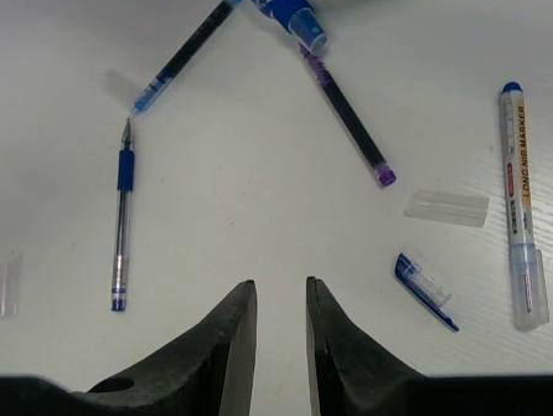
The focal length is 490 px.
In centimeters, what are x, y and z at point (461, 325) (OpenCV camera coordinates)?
(9.9, 6.3, 25.4)

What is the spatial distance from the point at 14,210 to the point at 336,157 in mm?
256

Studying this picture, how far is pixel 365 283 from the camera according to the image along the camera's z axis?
0.912 ft

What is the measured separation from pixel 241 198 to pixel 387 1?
0.515 feet

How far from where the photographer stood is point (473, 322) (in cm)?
25.3

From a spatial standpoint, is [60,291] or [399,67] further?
[60,291]

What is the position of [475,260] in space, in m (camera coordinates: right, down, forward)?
(0.108, 0.028, 0.260)

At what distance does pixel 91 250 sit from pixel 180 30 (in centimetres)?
17.3

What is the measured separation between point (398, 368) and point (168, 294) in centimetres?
25.6

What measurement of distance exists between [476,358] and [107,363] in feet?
0.758

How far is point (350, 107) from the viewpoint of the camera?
0.301 m

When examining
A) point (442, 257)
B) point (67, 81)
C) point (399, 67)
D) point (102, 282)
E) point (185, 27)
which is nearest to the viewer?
point (442, 257)

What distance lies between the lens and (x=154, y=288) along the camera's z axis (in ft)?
1.068

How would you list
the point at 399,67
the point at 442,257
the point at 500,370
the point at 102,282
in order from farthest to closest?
the point at 102,282 > the point at 399,67 > the point at 442,257 > the point at 500,370

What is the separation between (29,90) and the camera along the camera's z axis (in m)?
0.411

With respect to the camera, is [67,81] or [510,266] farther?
[67,81]

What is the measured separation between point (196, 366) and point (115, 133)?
0.314 m

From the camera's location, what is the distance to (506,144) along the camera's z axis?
264mm

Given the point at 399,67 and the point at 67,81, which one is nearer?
the point at 399,67

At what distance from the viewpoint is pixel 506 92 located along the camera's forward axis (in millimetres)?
269

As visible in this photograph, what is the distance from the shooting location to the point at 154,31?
1.241 feet

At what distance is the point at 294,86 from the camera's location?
32.5 centimetres

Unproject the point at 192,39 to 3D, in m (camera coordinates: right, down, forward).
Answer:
(-0.059, -0.120, 0.356)
